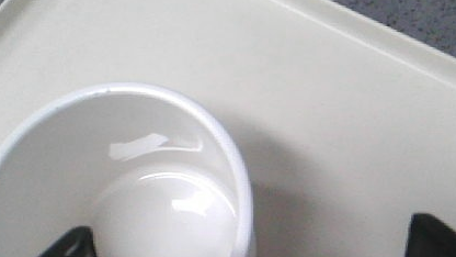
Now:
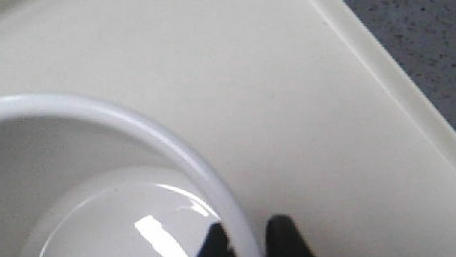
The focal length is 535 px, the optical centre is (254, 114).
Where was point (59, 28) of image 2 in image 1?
[7, 81]
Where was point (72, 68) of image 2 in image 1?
[29, 110]
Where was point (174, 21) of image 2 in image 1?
[104, 37]
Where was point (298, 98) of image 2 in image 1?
[236, 56]
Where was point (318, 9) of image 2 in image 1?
out of view
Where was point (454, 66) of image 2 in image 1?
out of view
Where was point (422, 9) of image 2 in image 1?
out of view
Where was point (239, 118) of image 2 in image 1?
[189, 93]
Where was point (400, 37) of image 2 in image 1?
out of view
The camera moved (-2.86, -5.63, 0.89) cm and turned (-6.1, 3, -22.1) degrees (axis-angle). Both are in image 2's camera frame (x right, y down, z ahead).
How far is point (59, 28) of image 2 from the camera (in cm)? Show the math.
Match in image 1: (7, 81)
Lens distortion: small
Corrected for the turn = (7, 81) rotated by (6.1, -3, 22.1) degrees = (10, -78)
Shift in y = -78 - 28 = -106 px
Pixels from centre = -78 - 114 = -192 px
Depth = (focal length * move down - pixels from centre * move ahead) / shift = (535 * (-5.63) - (-192) * 0.89) / (-106) = (-3012.05 - (-170.88)) / (-106) = -2841.17 / (-106) = 26.8 cm
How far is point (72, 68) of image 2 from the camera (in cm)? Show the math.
Match in image 1: (29, 110)
Lens distortion: small
Corrected for the turn = (29, 110) rotated by (6.1, -3, 22.1) degrees = (22, -40)
Shift in y = -40 - 68 = -108 px
Pixels from centre = -40 - 114 = -154 px
Depth = (focal length * move down - pixels from centre * move ahead) / shift = (535 * (-5.63) - (-154) * 0.89) / (-108) = (-3012.05 - (-137.06)) / (-108) = -2874.99 / (-108) = 26.6 cm
